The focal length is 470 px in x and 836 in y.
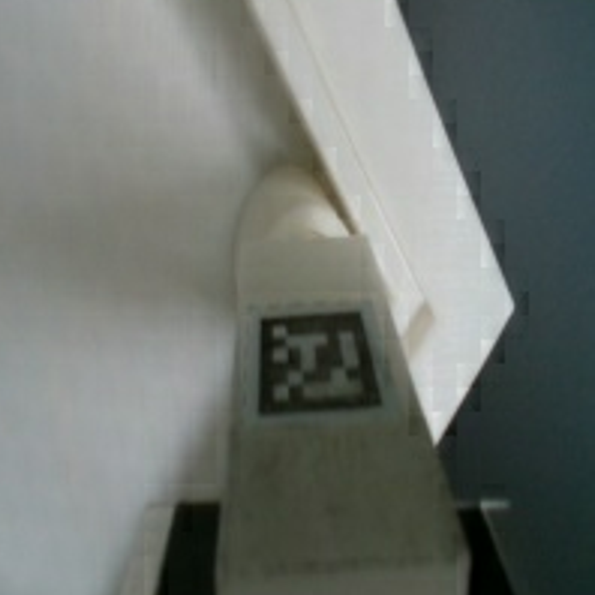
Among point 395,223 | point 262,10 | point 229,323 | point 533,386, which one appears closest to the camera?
point 262,10

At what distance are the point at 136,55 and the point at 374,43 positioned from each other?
6.4 centimetres

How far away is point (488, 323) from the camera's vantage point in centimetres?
14.6

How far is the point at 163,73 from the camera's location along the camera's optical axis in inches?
5.23

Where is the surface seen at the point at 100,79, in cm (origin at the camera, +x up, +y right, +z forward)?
(3.3, -5.4, 12.9)

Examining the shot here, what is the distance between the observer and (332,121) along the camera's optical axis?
0.395 ft

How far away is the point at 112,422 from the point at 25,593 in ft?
0.143

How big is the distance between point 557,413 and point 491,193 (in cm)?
6.9

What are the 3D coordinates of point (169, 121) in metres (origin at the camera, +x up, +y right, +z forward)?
(0.028, -0.037, 0.136)

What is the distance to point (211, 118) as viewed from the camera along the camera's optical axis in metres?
0.139

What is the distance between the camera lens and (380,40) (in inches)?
4.65

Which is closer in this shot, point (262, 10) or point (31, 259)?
point (262, 10)

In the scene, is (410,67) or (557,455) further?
(557,455)

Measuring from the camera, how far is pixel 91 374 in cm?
14.5

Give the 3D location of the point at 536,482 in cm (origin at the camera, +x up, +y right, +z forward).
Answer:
(-4.5, 10.3, 20.6)

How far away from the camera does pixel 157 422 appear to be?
0.505 feet

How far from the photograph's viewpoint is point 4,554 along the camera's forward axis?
0.150 m

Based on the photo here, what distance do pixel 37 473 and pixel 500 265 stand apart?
16.3cm

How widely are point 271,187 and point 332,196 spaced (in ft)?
0.060

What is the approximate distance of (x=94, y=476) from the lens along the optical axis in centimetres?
15.2

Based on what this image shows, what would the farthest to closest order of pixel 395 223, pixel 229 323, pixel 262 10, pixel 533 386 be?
pixel 533 386
pixel 229 323
pixel 395 223
pixel 262 10

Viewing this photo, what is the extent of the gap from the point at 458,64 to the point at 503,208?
0.037 metres

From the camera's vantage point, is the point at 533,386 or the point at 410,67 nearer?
the point at 410,67
